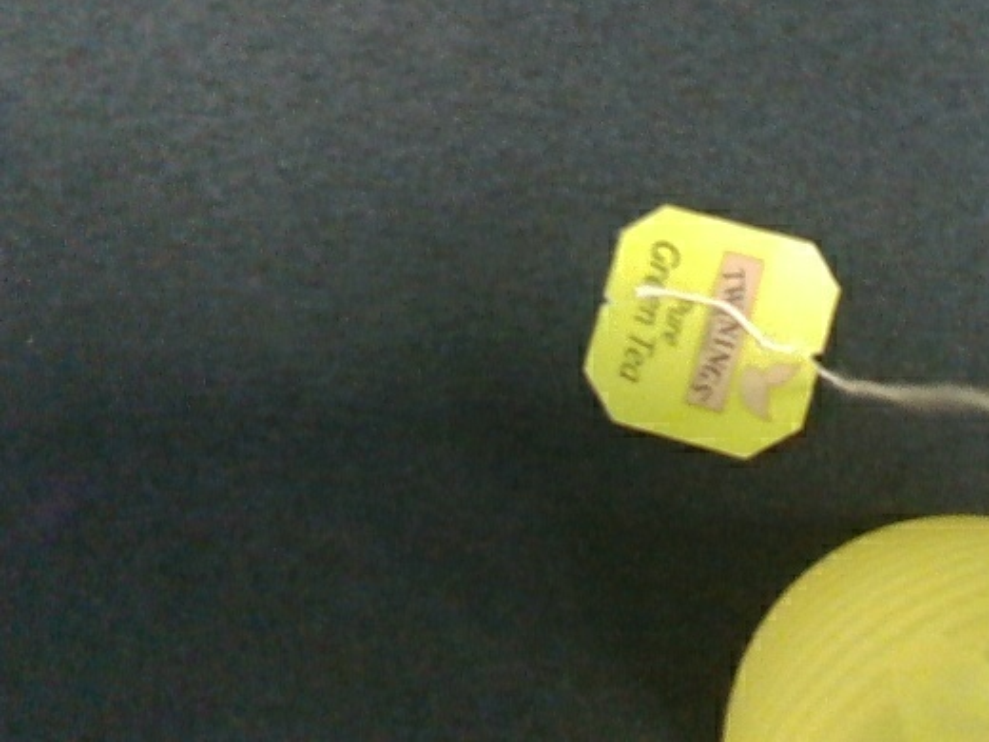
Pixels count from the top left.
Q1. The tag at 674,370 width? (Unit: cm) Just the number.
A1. 2.7

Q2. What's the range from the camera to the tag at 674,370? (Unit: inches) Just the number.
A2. 5.8

